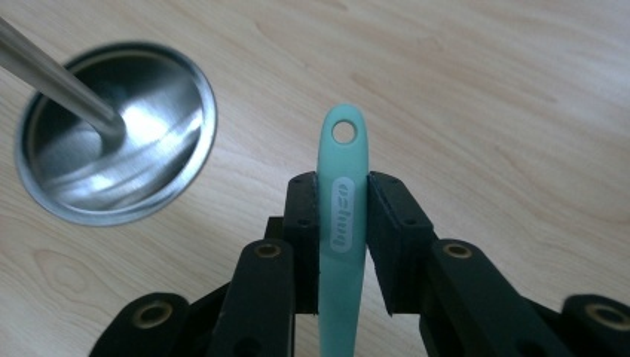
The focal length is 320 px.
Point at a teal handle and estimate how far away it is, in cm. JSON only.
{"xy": [342, 223], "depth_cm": 10.4}
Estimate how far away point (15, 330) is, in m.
0.20
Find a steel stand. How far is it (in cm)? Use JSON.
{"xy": [115, 162], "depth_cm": 23.0}
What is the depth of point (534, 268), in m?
0.21
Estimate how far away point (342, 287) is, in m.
0.11
